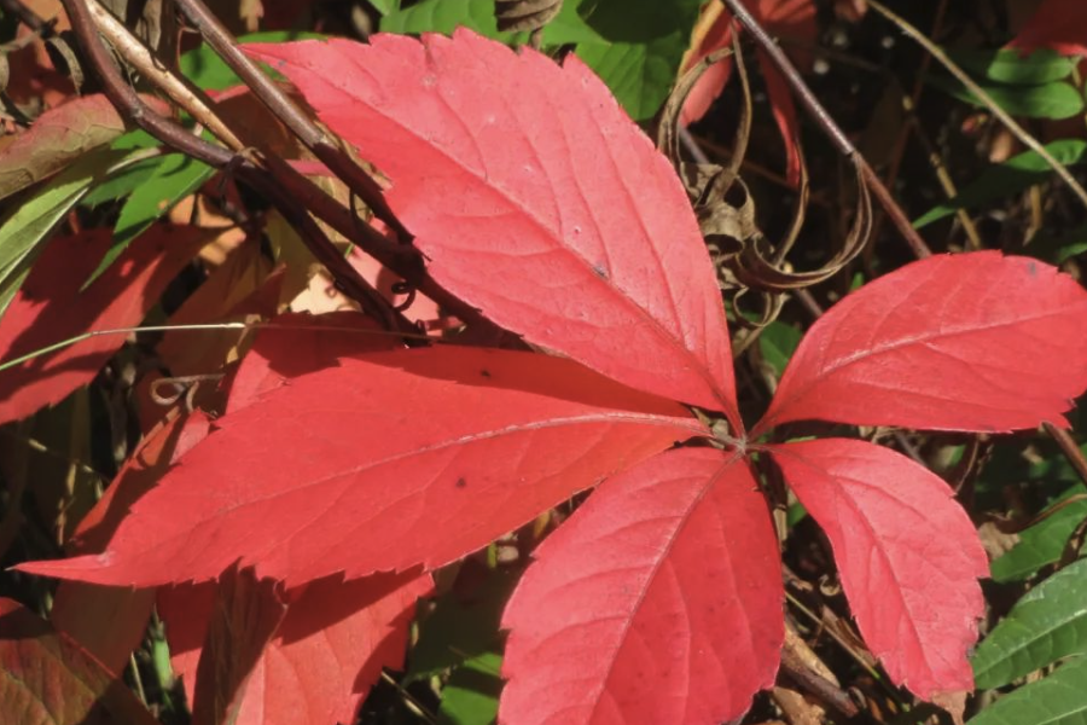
Of the curled tendril at pixel column 180, row 389 and the red leaflet at pixel column 385, row 468, which has the smaller depth? Answer: The red leaflet.
Estimate how far the green leaflet at pixel column 1015, row 65 lies from the red leaflet at pixel column 385, row 468 in the physical scene. Answer: 0.174 m.
So how far away from us is the green leaflet at pixel column 1015, row 65 in this picture? Answer: 0.341 m.
For the spot at pixel column 878, row 42 and the spot at pixel column 548, row 241, whose distance to the camera is larger? Answer: The spot at pixel column 878, row 42.
How far from the spot at pixel column 550, row 390 is the curled tendril at pixel column 180, row 389? Answer: 0.072 m.
what depth is the spot at pixel column 582, row 601 at Answer: 0.228 m.
